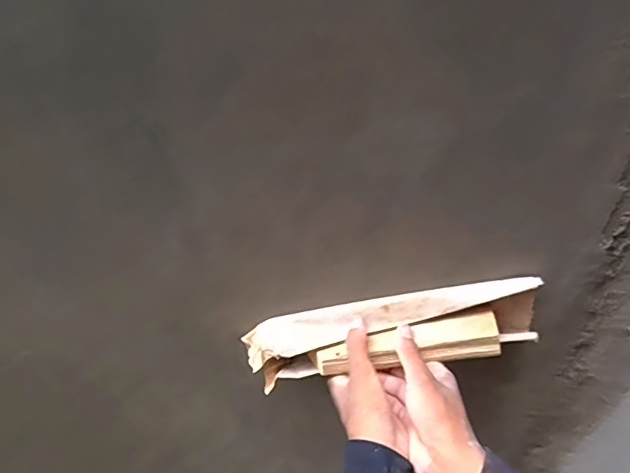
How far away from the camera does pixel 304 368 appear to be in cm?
50.8

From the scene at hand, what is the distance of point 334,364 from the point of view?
1.563 feet

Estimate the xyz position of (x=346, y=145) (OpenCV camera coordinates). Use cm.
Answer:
(2.2, -6.3, 33.6)

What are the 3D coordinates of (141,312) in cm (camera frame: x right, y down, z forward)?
(-17.4, 7.6, 48.8)

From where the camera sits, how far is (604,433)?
752 mm

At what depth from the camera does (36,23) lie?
10.94 inches

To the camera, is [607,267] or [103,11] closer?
[103,11]

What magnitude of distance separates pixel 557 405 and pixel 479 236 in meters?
0.375

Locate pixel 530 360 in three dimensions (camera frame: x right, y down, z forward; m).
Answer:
(0.251, 0.144, 0.567)

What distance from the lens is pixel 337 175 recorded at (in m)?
0.356

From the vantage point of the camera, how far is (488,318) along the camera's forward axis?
45.6cm

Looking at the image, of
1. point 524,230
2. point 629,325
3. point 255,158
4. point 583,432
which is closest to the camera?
point 255,158

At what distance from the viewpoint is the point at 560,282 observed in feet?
1.486

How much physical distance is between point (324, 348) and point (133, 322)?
19.6cm

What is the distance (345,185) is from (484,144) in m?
0.103

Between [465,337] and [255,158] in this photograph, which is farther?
[465,337]

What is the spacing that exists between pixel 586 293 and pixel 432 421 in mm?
205

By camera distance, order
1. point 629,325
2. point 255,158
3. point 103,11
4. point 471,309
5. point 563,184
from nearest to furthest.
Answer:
point 103,11, point 255,158, point 563,184, point 471,309, point 629,325

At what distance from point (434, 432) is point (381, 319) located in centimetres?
11.3

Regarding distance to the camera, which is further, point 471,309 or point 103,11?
point 471,309

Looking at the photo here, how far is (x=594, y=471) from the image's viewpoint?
2.927ft

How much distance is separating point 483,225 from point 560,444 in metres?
0.540

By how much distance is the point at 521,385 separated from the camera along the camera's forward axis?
61.5 centimetres
